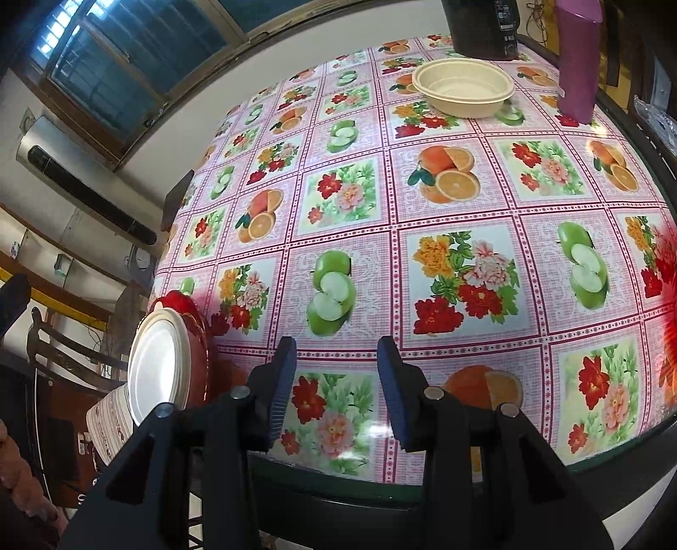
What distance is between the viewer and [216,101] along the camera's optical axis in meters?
1.099

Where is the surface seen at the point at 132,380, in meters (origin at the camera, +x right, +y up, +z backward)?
(-0.258, -0.129, -0.237)

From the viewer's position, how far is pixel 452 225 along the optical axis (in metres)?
0.221

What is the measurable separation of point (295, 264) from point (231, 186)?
0.797 ft

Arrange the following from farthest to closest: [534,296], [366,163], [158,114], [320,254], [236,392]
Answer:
[158,114], [366,163], [320,254], [534,296], [236,392]

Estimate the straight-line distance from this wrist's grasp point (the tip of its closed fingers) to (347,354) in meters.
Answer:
0.089

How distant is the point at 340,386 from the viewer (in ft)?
0.669

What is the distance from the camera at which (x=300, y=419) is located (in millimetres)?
204

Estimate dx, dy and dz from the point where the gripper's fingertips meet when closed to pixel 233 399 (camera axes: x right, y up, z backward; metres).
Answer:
(-0.035, -0.003, 0.054)

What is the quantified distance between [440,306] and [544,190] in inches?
6.72

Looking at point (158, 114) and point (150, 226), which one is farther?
point (150, 226)

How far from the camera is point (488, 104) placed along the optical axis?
0.219 m

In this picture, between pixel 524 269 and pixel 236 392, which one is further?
pixel 524 269

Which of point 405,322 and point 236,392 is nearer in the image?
point 236,392

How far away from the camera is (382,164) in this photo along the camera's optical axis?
285mm

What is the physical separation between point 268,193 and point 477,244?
0.926 ft

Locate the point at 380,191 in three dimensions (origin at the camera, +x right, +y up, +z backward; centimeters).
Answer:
(4.9, 9.5, -27.0)

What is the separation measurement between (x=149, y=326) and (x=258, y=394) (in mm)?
269

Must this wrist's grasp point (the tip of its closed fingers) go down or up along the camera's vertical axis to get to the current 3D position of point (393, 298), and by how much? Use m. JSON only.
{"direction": "up", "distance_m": 0.021}

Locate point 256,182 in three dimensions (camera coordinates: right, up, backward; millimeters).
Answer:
(-126, 154, -381)

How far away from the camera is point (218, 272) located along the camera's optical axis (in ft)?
1.082

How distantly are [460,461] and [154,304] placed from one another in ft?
1.202

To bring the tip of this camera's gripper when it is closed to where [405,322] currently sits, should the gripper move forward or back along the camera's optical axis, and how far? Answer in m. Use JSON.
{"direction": "forward", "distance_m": 0.076}

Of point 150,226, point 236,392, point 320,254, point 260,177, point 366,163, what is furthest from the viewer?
point 150,226

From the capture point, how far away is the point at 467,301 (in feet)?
0.621

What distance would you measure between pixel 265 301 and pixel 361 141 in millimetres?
241

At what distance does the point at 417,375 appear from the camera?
0.090 m
